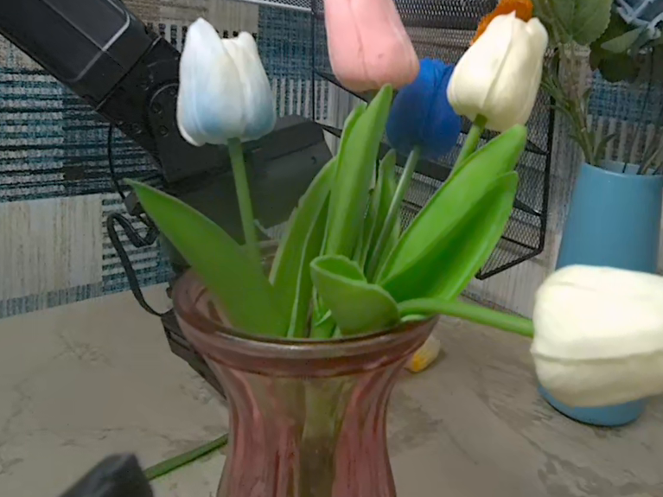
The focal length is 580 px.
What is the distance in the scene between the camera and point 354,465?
0.221 m

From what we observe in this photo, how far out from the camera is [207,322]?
7.89 inches

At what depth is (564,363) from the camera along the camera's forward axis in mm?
140

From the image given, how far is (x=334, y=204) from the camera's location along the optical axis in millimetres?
204

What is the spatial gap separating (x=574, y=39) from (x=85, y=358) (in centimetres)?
53.6

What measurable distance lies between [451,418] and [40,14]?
16.69 inches

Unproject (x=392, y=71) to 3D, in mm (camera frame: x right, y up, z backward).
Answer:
(25, 65, -220)

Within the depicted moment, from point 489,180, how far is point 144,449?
0.407 m

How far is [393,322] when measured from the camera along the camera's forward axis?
0.197 metres

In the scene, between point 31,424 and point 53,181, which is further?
point 53,181

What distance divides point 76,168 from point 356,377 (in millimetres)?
673

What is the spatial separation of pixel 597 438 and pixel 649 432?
5.6 centimetres

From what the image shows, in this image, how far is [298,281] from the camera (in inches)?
8.39

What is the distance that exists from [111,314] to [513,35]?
0.612 meters

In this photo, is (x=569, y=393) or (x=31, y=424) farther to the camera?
(x=31, y=424)

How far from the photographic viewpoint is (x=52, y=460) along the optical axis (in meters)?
0.495

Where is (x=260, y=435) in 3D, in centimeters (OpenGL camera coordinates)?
(-2.2, -5.8, -21.5)

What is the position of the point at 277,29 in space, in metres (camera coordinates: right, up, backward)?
(-0.077, 0.306, -0.859)

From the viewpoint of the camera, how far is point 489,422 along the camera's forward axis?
0.531 meters

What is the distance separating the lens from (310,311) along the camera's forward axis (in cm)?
21.6

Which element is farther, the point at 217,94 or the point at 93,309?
the point at 93,309

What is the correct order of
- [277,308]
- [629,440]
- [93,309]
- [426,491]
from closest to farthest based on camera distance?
[277,308]
[426,491]
[629,440]
[93,309]

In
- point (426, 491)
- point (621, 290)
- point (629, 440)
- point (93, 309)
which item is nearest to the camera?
point (621, 290)
